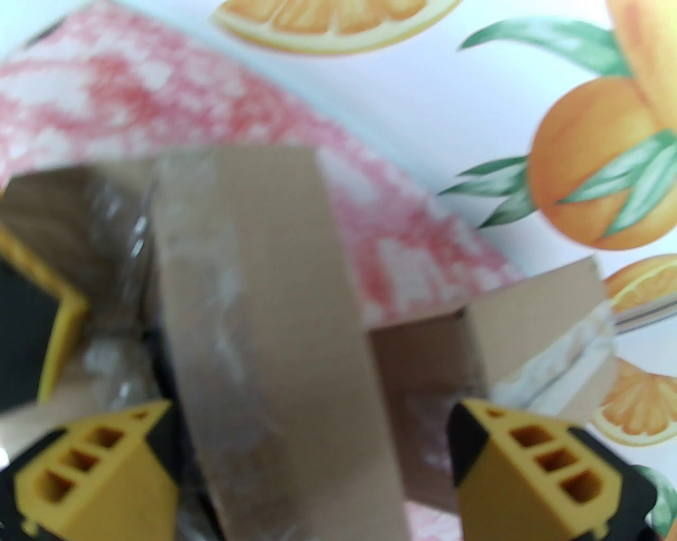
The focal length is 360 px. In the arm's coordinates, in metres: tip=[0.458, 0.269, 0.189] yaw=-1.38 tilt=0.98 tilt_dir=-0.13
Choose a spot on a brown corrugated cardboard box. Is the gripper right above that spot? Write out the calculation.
Brown corrugated cardboard box: at (278, 371)
Spot straight below the gripper: (304, 425)
Offset right in the image ≈ -0.010 m
Offset up in the image ≈ 0.018 m
Image right, in the arm's axes = (cos(yaw), sin(yaw)) = (cos(-1.38), sin(-1.38)) = (0.190, -0.982)
Image up, in the arm's axes = (-sin(yaw), cos(yaw)) = (0.982, 0.190)
Move = offset right * image right + offset up * image up = -0.010 * (0.190, -0.982) + 0.018 * (0.982, 0.190) = (0.016, 0.013) m
Goal = tip + move = (0.458, 0.269) + (0.016, 0.013) = (0.474, 0.282) m
Distance to move = sqrt(0.016^2 + 0.013^2) = 0.021 m
Lined up (within 0.02 m)? 0.021 >= 0.02, so no
